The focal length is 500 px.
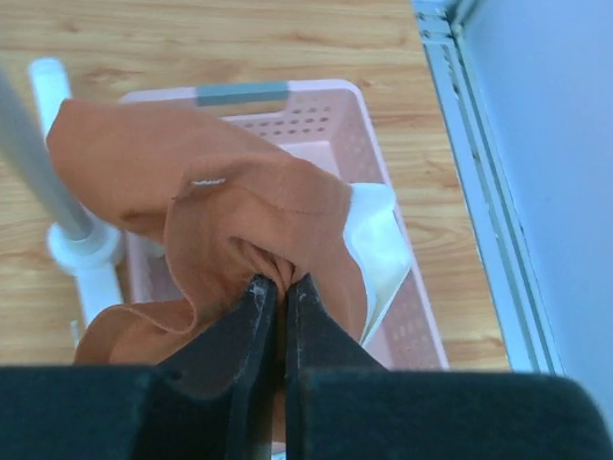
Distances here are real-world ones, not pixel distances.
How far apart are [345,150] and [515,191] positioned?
0.802ft

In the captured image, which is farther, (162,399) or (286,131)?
(286,131)

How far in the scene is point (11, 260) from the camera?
41.0cm

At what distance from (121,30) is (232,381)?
540 millimetres

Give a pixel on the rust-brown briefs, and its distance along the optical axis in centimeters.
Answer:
(213, 204), 13.4 centimeters

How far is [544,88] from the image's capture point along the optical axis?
53.8cm

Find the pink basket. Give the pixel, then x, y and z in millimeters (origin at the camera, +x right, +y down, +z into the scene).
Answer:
(318,118), at (11, -107, 475)

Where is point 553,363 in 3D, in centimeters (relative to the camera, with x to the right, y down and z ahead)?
(26.4, 14.2, 53.4)

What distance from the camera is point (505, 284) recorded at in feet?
1.704

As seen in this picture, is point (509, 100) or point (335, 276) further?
point (509, 100)

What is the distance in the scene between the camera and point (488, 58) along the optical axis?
63.0 centimetres

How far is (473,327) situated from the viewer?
1.546ft

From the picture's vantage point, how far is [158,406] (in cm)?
3.8

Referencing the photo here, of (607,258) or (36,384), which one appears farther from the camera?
(607,258)

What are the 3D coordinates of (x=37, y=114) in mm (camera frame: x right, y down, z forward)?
(-253, -109, 463)

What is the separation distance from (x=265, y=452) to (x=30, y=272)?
39.5 cm

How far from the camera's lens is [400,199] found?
0.508m

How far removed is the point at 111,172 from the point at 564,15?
517mm

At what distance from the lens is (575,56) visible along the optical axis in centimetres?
49.2
